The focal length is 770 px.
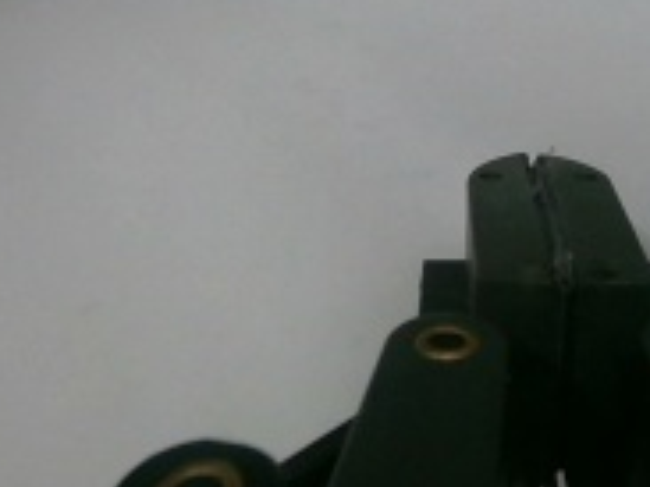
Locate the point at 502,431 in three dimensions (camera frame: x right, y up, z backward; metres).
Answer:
(0.013, -0.014, -0.058)

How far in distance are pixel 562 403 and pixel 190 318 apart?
0.071 meters

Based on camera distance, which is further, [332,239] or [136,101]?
[136,101]

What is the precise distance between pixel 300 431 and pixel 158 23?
0.093m

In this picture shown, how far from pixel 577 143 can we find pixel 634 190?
1.3 cm

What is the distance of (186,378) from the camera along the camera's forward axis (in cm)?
12.5

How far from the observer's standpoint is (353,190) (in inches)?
5.20

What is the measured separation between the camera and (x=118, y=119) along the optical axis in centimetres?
15.4

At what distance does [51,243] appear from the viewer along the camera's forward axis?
14.4 centimetres

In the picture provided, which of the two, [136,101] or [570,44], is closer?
[570,44]

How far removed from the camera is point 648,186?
0.117 metres

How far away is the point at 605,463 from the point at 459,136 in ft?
0.228

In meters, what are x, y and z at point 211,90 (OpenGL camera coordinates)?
(-0.021, 0.029, -0.152)

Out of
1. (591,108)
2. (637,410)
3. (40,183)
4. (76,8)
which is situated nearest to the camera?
(637,410)

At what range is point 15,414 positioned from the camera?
0.131 m

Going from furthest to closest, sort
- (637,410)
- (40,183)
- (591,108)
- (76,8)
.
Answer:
(76,8) > (40,183) > (591,108) > (637,410)

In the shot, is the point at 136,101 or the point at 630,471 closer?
the point at 630,471

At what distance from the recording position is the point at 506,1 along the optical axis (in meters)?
0.142

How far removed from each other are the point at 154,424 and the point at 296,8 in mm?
83

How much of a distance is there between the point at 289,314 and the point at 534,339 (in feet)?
0.186

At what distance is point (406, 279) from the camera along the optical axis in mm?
121

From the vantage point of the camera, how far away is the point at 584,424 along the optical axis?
0.243ft

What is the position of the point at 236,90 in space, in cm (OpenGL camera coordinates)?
(-1.6, 2.9, -15.0)
